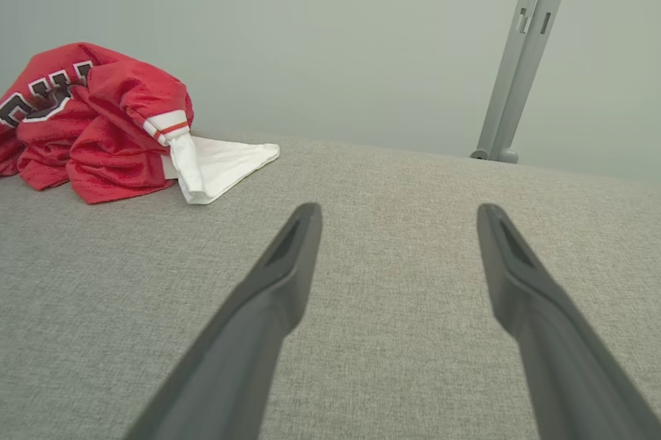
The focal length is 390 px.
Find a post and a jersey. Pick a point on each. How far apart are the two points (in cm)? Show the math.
Post: pixel (533, 41), depth ≈ 67.7 cm
Jersey: pixel (60, 129), depth ≈ 28.5 cm
Offset in the image plane ≈ 54.9 cm
Depth offset = 67.7 - 28.5 = 39.2 cm
Straight-line distance = √(offset in the image plane² + depth offset²) = √(54.9² + 39.2²) = 67.5 cm
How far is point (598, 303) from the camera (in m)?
0.258
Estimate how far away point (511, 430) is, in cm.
18.4
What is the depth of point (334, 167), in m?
0.373
